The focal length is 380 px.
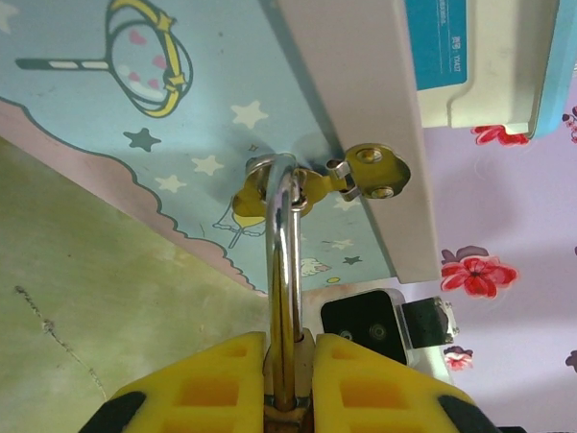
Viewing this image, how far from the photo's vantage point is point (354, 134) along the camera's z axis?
3.00 inches

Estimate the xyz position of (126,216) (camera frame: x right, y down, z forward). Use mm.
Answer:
(-51, 0, 118)

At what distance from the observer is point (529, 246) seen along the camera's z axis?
614 mm

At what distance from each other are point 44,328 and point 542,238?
702 mm

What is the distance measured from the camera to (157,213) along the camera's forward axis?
4.33 inches

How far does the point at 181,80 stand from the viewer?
0.067m

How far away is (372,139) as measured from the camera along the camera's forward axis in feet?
0.253

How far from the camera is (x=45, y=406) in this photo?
9.0cm

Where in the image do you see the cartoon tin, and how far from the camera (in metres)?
(170,99), 0.071 metres

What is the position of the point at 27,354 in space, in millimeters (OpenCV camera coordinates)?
(-61, 32, 87)

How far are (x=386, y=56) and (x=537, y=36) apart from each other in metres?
0.256

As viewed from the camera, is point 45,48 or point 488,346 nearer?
point 45,48

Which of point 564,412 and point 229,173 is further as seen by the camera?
point 564,412

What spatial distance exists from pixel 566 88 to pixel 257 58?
29.9cm

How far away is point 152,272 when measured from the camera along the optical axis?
0.127 metres

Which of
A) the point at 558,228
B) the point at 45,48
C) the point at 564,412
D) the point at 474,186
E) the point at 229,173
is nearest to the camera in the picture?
the point at 45,48

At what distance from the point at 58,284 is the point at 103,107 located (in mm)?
51

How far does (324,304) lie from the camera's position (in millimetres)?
207
